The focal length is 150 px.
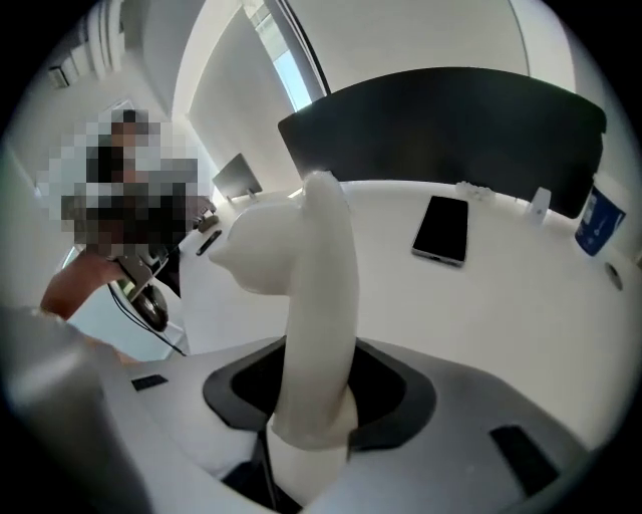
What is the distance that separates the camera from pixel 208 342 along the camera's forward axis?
22.1 cm

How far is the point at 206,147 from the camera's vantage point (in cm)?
105.9

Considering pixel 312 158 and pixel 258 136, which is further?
pixel 258 136

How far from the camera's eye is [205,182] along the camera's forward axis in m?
1.24

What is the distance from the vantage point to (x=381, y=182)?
1.260 ft

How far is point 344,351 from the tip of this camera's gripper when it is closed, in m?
0.04

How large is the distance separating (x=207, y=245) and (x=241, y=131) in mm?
773

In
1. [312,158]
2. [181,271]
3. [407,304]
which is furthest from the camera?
[181,271]

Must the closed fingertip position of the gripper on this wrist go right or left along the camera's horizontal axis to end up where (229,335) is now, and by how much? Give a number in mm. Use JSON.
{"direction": "left", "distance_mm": 150}

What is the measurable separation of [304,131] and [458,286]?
512 mm

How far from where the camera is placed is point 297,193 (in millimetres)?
575

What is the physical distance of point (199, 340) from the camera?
0.23 meters

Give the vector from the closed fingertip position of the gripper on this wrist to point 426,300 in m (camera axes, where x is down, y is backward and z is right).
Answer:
(-0.002, -0.049, 0.133)

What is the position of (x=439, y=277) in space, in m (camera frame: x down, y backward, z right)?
(0.025, -0.165, 0.153)

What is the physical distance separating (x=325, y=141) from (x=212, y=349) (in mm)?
550

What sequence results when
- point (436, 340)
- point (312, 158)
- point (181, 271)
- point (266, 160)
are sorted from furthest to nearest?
point (266, 160)
point (181, 271)
point (312, 158)
point (436, 340)

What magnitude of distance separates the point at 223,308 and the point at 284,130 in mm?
536

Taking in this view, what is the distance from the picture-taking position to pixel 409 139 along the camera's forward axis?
0.796 ft

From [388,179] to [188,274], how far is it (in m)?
0.75

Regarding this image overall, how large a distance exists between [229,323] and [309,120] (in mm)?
524

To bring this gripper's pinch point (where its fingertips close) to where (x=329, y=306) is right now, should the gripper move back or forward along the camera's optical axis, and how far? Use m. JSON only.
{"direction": "back", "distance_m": 0.033}

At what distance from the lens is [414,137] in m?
0.23

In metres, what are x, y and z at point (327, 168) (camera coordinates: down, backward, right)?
(-0.281, -0.431, 0.020)

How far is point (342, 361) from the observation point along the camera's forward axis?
2.78 inches

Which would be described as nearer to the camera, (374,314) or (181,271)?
(374,314)

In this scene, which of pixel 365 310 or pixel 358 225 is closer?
pixel 365 310

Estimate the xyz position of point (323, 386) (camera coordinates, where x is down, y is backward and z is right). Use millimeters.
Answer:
(68, -67, 1)
